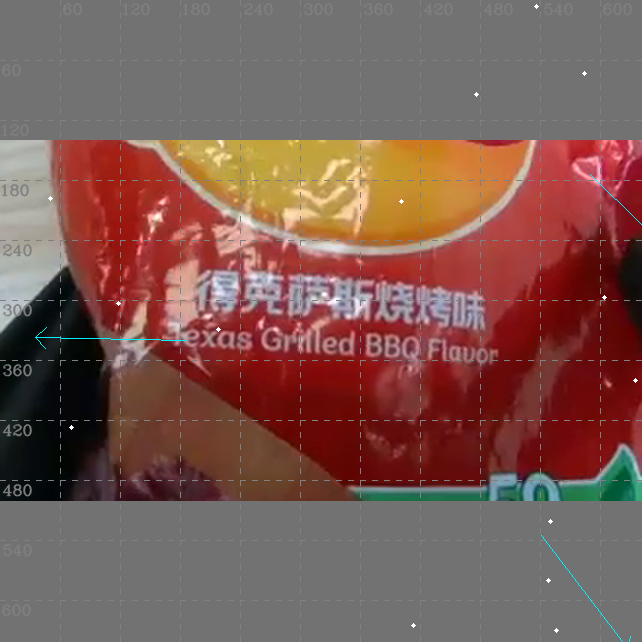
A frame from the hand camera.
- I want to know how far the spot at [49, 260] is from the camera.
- 20.2 centimetres
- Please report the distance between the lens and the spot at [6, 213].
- 20.9 centimetres
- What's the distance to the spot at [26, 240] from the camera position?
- 20.6 centimetres
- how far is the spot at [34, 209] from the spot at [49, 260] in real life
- 1.9 centimetres
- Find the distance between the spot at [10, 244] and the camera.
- 20.7 centimetres
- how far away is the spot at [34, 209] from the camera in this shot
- 20.7 centimetres
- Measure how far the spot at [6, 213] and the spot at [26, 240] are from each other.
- 1.3 centimetres
